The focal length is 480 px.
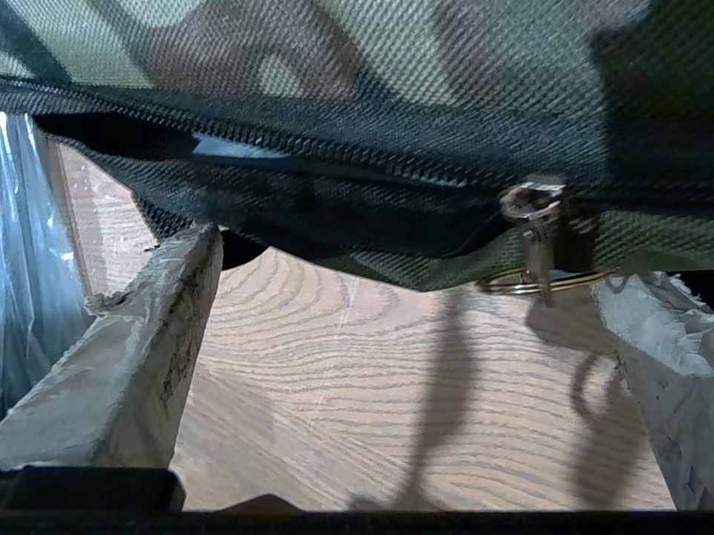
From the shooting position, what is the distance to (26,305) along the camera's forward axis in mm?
470

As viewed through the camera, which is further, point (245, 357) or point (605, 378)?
point (245, 357)

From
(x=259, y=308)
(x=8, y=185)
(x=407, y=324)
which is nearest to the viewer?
(x=407, y=324)

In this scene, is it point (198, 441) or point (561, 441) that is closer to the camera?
point (561, 441)

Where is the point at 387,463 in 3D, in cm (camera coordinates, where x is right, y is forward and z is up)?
(2.0, 32.0, -13.2)

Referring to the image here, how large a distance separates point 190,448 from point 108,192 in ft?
0.818

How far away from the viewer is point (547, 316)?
0.778ft

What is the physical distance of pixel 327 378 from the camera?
0.331m

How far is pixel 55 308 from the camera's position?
0.478 metres

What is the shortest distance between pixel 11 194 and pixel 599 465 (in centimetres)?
51.5

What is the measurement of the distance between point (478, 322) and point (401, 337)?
0.051 m

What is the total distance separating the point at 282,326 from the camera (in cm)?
34.4

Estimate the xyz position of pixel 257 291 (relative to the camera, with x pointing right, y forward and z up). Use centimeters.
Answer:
(-7.2, 35.0, -1.8)

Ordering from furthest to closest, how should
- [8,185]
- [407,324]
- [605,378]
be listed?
[8,185]
[407,324]
[605,378]

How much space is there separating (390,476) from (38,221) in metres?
0.398

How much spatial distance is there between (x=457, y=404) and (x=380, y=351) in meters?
0.057

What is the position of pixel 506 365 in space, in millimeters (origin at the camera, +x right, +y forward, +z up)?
(80, 255, -53)

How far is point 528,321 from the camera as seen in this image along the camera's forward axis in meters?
0.243

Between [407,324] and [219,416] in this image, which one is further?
[219,416]

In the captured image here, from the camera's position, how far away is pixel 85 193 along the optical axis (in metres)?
0.452

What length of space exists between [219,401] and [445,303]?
23.9 cm

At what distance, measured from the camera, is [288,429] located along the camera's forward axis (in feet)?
1.206

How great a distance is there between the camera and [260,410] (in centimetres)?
38.1
